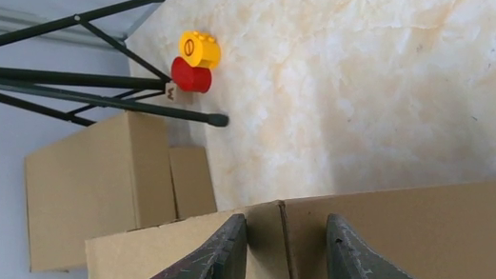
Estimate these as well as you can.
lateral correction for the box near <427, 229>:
Right.
